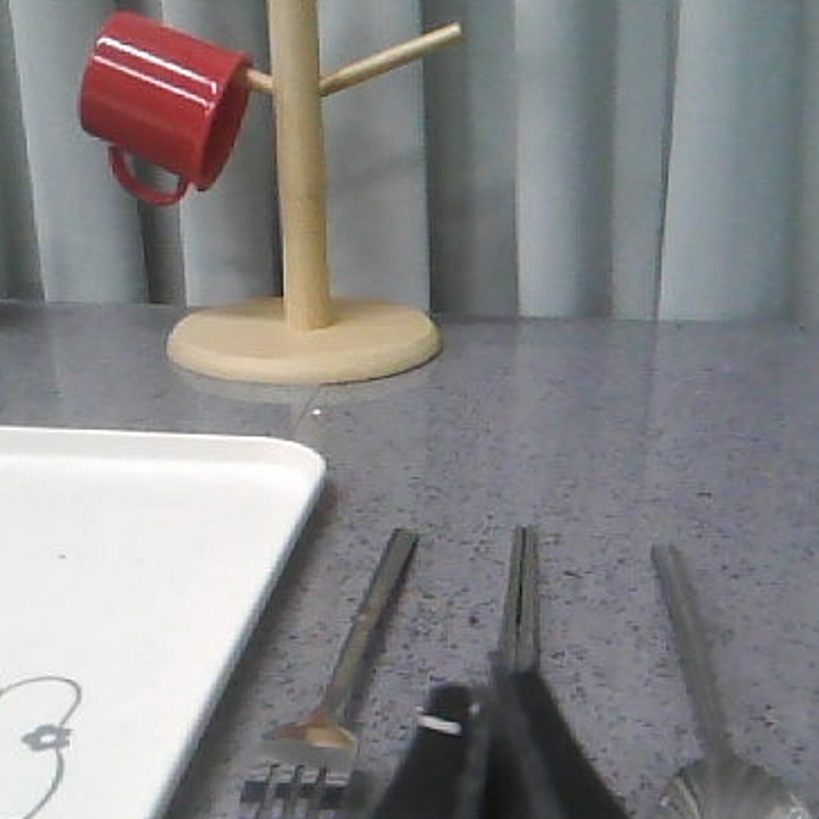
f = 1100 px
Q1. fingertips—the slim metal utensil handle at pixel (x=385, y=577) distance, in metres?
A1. 0.249

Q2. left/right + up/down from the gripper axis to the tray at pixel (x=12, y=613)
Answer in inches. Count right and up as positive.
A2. (-5.7, -3.6)

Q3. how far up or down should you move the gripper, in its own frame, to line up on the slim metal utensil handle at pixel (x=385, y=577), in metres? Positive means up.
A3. -0.092

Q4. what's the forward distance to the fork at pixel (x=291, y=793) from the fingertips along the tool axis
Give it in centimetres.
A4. 11.9

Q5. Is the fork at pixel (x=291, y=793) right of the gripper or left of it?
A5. left

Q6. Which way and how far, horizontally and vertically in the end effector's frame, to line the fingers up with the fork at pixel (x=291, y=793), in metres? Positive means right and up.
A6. (-0.046, -0.094)

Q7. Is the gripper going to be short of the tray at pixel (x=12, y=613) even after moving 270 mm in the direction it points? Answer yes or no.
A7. no

